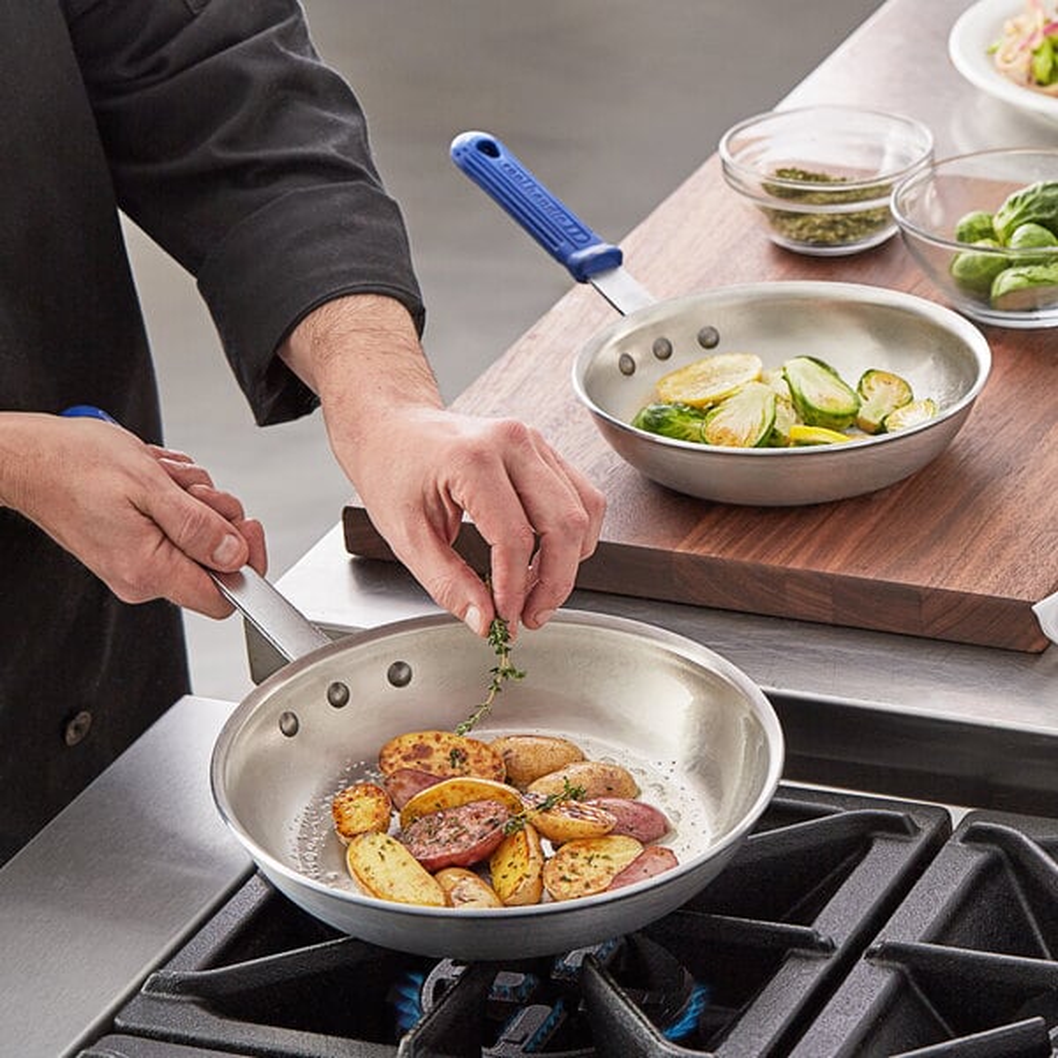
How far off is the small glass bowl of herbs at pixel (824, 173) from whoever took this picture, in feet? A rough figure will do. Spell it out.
Six feet
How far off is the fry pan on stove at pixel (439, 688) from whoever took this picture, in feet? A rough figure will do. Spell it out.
Four feet
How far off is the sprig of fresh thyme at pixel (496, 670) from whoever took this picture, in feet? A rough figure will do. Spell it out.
Four feet
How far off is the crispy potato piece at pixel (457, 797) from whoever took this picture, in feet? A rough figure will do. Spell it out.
Four feet
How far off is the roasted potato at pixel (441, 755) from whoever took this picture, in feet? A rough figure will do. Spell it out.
Four feet
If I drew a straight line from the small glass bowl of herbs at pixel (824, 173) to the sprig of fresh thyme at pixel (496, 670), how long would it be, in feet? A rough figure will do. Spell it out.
Two feet
